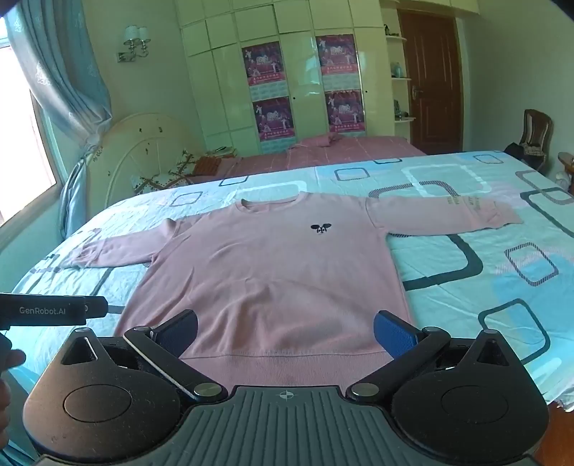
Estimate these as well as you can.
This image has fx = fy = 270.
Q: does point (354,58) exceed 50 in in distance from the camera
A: yes
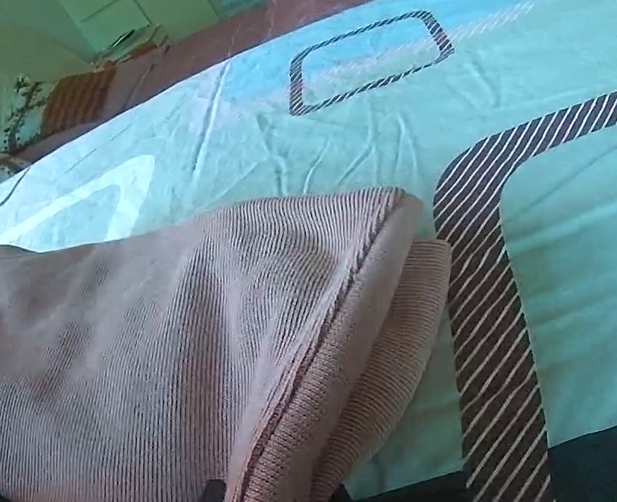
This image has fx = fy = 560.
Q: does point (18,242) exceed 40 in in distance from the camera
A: no
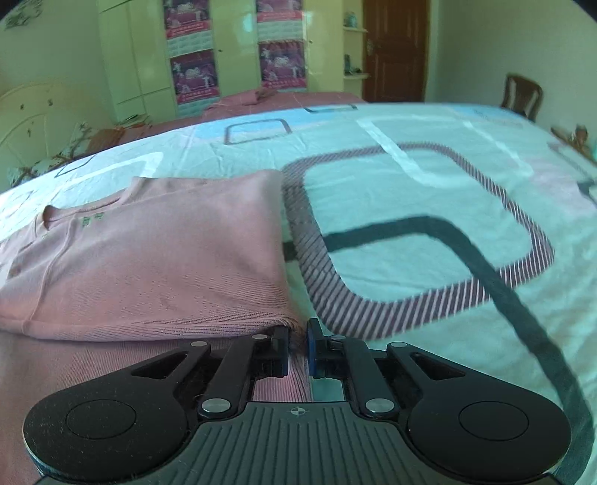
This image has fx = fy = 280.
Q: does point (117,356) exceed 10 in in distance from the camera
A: no
